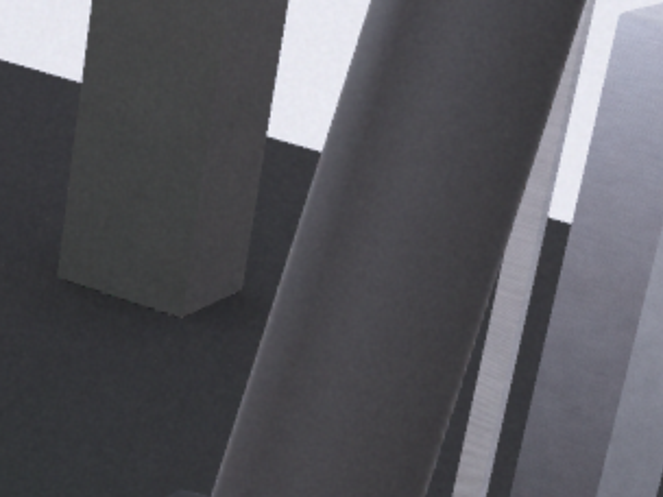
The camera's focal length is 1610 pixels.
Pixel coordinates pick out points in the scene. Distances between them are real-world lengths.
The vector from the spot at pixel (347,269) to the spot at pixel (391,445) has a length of 4.8 cm.
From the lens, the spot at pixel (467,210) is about 42.1 cm away.
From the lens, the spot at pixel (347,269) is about 42.0 cm away.
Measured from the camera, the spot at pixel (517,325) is 211.2 cm away.
